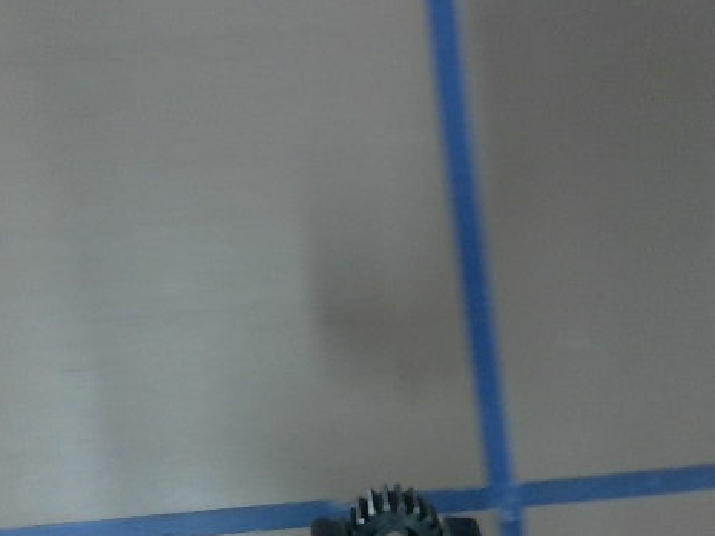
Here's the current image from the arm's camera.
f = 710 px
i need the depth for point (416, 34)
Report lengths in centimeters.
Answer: 24.7 cm.
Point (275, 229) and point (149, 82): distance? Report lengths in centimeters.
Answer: 6.5 cm.
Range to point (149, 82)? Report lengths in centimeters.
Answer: 24.5 cm.
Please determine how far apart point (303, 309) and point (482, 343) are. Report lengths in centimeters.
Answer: 6.6 cm.
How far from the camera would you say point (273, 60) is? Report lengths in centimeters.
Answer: 24.6 cm.
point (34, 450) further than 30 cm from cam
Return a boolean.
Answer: False
